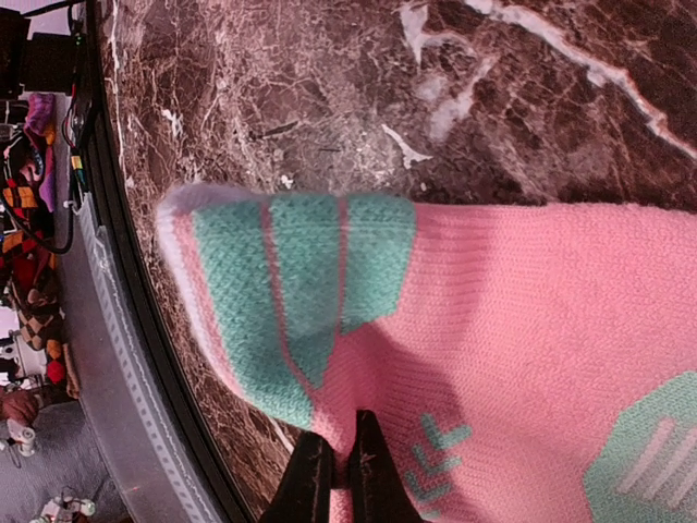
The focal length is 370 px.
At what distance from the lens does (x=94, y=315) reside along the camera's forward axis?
32.0 cm

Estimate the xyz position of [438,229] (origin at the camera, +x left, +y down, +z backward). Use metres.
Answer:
(-0.020, -0.006, -0.072)

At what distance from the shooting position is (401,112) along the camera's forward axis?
9.6 centimetres

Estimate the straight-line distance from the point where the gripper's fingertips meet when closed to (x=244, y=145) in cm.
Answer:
11.4

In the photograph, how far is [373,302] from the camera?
3.06 inches

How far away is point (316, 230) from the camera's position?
0.225 ft

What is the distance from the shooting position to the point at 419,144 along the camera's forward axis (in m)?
0.094

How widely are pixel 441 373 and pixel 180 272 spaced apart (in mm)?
61

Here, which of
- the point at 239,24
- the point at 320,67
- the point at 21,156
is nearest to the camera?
the point at 320,67

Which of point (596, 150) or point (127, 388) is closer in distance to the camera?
point (596, 150)

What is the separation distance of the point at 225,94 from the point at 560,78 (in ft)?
0.420

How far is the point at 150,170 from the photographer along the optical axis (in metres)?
0.197

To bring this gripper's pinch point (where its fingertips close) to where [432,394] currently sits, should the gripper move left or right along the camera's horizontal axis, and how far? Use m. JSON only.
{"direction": "right", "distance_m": 0.022}

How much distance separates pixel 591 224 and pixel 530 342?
28 millimetres

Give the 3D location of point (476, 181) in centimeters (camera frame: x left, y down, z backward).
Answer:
(-3.4, -2.0, -8.6)

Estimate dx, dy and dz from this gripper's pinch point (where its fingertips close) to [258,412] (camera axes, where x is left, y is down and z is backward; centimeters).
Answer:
(3.7, 1.7, -6.4)

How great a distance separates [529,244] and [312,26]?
100mm

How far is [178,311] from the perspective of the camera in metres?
0.194

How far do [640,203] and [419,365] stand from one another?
63 mm

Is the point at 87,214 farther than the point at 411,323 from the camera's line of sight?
Yes

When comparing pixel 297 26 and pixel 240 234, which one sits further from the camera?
pixel 297 26

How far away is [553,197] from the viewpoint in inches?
2.93

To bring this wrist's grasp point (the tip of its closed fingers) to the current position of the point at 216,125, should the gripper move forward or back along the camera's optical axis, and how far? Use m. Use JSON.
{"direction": "forward", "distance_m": 0.057}

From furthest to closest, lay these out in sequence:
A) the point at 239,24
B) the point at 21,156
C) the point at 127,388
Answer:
the point at 21,156
the point at 127,388
the point at 239,24

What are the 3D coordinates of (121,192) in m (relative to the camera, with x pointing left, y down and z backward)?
(0.157, -0.050, -0.236)

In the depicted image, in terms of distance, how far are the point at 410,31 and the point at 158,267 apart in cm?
18.3

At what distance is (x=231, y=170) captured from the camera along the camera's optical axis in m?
0.146
